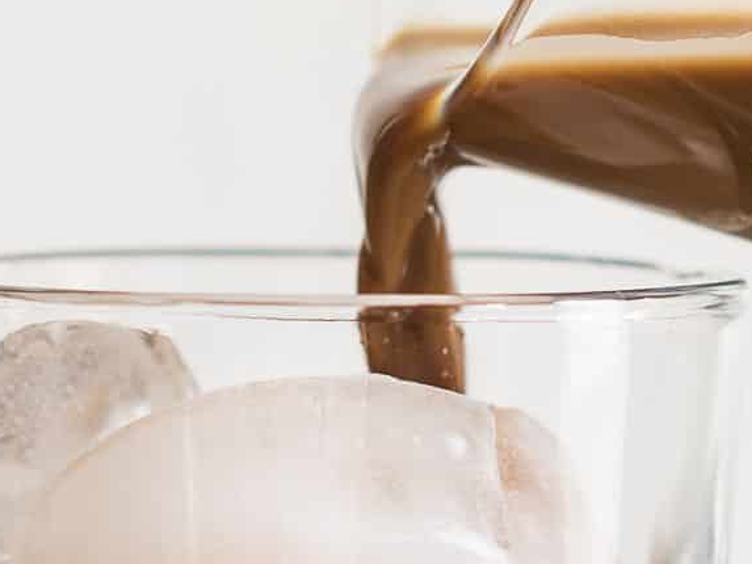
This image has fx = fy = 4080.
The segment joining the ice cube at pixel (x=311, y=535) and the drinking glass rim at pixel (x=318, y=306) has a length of 1.9cm.
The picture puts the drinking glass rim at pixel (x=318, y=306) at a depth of 32.8cm.
